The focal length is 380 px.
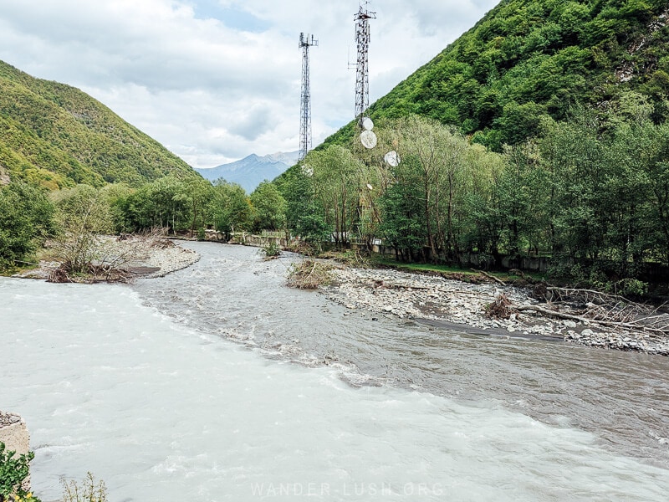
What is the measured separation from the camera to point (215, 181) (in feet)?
260

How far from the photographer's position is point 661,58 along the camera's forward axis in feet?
150

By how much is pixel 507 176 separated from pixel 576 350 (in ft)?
54.7

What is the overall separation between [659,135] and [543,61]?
51.9 meters

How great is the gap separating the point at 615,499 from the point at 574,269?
17.4 m

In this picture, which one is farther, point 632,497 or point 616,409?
point 616,409

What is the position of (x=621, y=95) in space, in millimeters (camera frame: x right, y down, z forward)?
(27295, -14737, 35300)

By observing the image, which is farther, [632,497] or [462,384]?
[462,384]

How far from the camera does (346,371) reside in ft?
38.6

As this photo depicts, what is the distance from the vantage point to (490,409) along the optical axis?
931cm

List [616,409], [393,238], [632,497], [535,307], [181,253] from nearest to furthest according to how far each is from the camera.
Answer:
[632,497] < [616,409] < [535,307] < [393,238] < [181,253]

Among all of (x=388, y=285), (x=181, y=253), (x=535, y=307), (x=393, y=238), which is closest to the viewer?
(x=535, y=307)

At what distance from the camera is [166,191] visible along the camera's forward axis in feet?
223

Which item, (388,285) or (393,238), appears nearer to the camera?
(388,285)

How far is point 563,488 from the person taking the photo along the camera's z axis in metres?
6.48

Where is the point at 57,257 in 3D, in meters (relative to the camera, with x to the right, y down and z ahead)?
(-18.18, 0.42, 25.51)

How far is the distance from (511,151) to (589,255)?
12.6 metres

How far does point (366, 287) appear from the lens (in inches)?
970

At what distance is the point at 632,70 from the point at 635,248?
44.7m

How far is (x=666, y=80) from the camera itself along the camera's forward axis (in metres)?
42.4

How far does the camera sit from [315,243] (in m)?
44.2

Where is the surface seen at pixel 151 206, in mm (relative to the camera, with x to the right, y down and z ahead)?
(-32603, -7976, 68919)

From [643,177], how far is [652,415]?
13964 mm
